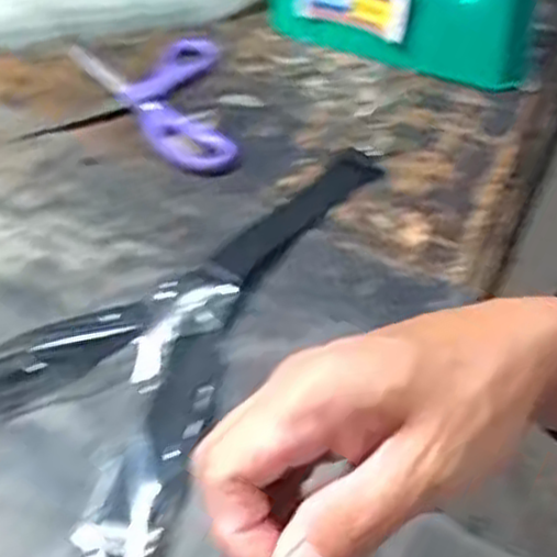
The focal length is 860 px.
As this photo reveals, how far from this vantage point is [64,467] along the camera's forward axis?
1.343 ft

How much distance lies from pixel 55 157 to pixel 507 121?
310 millimetres

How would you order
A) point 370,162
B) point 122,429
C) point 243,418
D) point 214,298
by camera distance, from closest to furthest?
point 243,418 < point 122,429 < point 214,298 < point 370,162

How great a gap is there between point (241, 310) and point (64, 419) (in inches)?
4.22

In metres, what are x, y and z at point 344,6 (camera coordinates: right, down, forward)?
(0.048, -0.199, 0.618)

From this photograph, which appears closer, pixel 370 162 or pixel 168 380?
pixel 168 380

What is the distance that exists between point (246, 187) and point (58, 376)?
0.579 feet

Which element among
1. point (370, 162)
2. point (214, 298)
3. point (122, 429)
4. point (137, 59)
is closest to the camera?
point (122, 429)

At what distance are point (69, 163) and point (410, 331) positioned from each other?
34.0 cm

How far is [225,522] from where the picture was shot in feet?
0.854

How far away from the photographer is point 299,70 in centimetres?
63.6

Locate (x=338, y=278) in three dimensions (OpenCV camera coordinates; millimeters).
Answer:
(35, 0, 493)

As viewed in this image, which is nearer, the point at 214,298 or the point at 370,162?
the point at 214,298

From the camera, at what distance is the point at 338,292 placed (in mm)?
488

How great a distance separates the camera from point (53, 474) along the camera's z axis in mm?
407

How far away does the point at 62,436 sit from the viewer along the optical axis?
418mm

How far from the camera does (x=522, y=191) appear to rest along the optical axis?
579 millimetres

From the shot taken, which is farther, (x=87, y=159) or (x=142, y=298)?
(x=87, y=159)

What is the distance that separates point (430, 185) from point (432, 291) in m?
0.101

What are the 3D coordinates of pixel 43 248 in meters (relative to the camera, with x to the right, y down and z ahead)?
(-0.137, -0.018, 0.509)

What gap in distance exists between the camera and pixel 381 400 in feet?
0.845

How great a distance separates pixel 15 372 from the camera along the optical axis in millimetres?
438

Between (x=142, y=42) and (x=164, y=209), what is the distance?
19.5cm
